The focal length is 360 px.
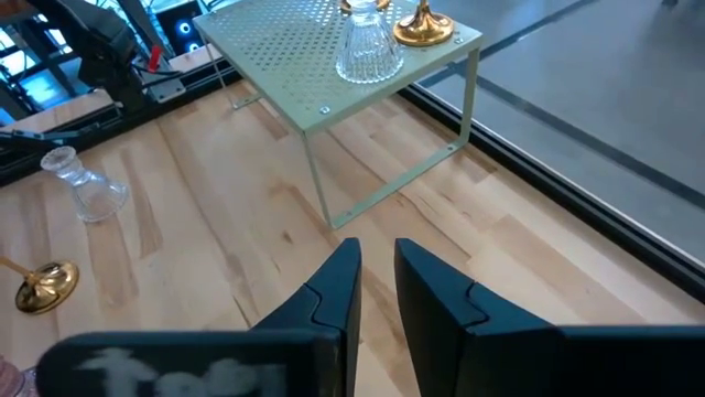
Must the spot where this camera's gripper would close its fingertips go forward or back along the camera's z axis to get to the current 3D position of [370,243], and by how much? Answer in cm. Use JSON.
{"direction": "forward", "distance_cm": 30.4}

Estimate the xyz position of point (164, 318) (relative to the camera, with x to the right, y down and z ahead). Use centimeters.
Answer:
(-20.0, 13.1, 38.3)

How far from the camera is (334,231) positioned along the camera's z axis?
1.412 ft

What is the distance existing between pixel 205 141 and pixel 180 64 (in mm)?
235

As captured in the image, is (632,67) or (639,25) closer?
(632,67)

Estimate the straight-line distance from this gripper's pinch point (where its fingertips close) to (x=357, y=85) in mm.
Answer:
274

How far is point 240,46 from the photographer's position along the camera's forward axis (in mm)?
431

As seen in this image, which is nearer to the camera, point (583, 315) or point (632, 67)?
point (583, 315)

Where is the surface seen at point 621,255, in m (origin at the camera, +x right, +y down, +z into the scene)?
(0.282, 0.061, 0.370)

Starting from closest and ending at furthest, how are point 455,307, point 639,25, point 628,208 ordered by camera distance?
point 455,307 < point 628,208 < point 639,25

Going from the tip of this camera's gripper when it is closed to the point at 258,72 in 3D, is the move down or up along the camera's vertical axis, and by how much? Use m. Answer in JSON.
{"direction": "up", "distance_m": 0.154}

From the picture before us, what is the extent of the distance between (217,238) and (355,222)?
0.561ft

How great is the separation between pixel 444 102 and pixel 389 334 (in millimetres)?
347

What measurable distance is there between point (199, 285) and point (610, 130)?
1849mm

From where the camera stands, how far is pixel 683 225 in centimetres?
127.3

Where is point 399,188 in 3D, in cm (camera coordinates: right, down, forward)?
(6.2, -1.1, 45.9)

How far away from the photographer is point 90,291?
414mm

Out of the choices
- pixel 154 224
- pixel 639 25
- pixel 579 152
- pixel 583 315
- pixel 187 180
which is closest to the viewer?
pixel 583 315

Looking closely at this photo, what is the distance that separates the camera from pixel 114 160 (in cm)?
56.2

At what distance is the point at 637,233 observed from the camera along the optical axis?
370 millimetres

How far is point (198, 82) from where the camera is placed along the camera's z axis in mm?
644

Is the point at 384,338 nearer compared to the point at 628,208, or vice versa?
the point at 384,338

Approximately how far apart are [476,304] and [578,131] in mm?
1889

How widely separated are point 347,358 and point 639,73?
2.400 metres

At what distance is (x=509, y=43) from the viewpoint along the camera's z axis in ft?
7.036

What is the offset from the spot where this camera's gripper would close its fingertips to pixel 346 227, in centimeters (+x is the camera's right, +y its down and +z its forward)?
(-1.6, 1.9, 32.2)

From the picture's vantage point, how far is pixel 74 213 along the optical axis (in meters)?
0.499
